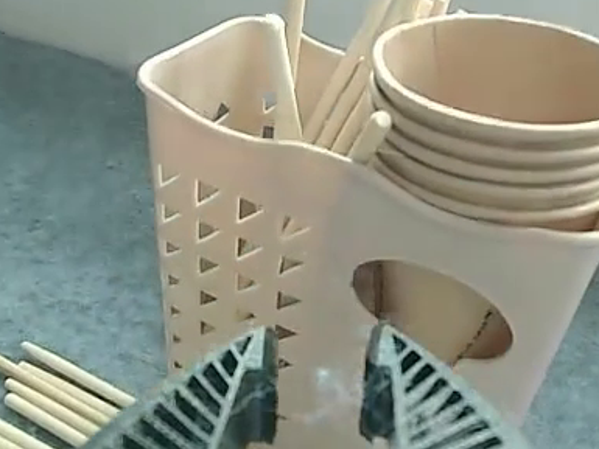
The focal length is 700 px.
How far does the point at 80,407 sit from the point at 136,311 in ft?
0.22

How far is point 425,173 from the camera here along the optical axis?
17.7 cm

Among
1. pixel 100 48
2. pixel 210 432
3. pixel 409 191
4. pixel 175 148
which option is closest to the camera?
pixel 210 432

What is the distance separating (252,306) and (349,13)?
11.11 inches

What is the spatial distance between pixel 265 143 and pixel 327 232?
0.104 feet

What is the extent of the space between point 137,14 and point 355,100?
34.3 cm

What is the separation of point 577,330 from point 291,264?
213mm

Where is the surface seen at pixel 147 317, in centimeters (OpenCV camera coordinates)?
(-7.5, 4.6, 35.0)

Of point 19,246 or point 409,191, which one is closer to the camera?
point 409,191

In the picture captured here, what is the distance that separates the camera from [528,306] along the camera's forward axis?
18.5 cm

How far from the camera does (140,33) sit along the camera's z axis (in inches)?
21.51

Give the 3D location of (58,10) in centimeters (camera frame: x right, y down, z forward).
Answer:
(-19.4, -17.3, 57.0)

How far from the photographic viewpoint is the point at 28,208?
1.347 feet

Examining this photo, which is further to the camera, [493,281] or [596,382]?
[596,382]

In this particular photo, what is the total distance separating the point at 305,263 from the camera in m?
0.22

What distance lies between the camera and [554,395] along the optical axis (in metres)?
0.33

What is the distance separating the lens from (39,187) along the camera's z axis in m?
0.43

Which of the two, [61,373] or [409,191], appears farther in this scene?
[61,373]

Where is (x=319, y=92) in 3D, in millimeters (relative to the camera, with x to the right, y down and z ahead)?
(8, -50, 266)

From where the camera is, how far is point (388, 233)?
193 millimetres

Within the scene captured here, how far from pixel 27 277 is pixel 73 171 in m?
0.10

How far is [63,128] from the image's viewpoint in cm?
48.7

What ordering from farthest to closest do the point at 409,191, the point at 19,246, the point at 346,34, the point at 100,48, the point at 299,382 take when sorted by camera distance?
1. the point at 100,48
2. the point at 346,34
3. the point at 19,246
4. the point at 299,382
5. the point at 409,191
